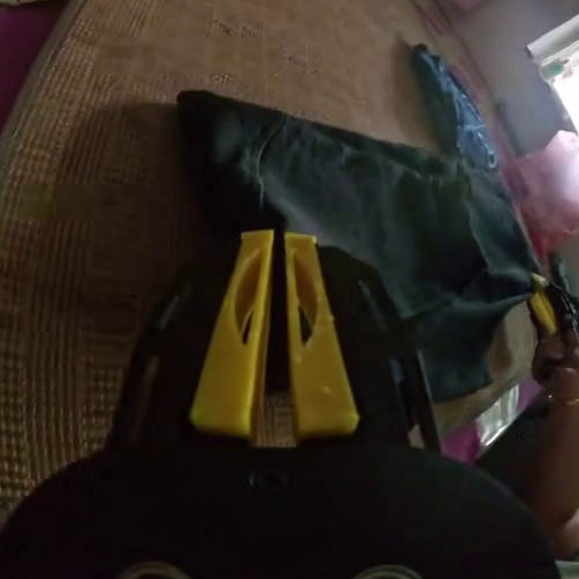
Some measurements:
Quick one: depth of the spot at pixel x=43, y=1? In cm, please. 18.4
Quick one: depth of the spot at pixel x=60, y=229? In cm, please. 19.7
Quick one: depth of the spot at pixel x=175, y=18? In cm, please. 27.9
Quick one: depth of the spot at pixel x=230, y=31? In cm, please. 32.9
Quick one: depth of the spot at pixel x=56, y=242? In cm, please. 19.5
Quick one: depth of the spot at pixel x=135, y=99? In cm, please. 24.2
